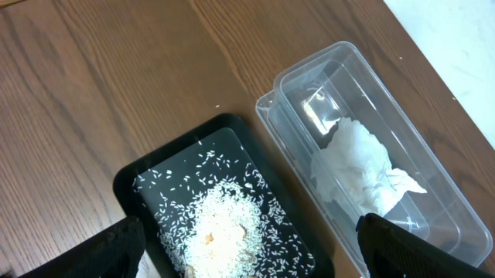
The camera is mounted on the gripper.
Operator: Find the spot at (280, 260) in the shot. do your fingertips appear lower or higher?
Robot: Higher.
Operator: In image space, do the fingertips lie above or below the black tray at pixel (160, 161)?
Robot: Below.
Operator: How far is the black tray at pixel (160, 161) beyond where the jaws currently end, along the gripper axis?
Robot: ~23.9 cm.
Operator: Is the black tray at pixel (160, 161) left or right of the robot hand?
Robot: Left.
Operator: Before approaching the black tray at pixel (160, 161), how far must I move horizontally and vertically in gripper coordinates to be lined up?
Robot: Left 12.8 cm, down 11.5 cm.
